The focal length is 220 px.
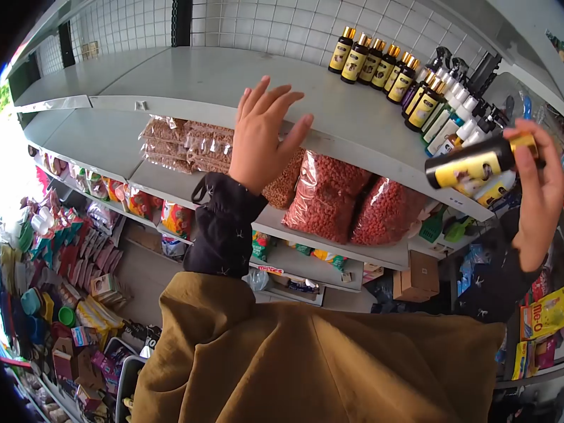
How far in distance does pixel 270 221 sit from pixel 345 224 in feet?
0.60

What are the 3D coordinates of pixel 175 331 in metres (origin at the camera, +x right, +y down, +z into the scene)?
(-0.138, 0.148, 0.221)

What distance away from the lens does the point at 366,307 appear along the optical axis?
1334mm

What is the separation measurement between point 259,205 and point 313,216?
232mm

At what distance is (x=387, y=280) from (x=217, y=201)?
134.9 centimetres

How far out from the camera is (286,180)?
52.7 cm

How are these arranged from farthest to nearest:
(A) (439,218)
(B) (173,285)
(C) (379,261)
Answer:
(A) (439,218) → (C) (379,261) → (B) (173,285)

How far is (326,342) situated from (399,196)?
0.36 meters

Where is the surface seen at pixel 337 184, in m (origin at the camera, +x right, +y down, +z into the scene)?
(0.118, -0.059, 0.456)

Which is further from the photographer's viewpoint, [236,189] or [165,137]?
[165,137]

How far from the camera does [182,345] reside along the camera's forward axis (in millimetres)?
205

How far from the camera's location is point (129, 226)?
3.777 ft

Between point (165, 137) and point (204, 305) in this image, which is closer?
point (204, 305)

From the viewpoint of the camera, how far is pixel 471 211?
291mm

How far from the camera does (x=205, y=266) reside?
268 mm

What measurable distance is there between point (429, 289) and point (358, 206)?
1056mm

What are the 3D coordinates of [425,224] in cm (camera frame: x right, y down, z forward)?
(64.6, 5.3, 82.9)

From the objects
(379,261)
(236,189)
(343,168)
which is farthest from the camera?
(379,261)

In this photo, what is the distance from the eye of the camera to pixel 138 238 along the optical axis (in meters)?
1.17

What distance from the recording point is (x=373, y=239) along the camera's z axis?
50.8 cm

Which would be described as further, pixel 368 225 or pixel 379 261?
pixel 379 261

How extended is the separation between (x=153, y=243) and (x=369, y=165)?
1.36 metres

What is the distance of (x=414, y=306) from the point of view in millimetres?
1119
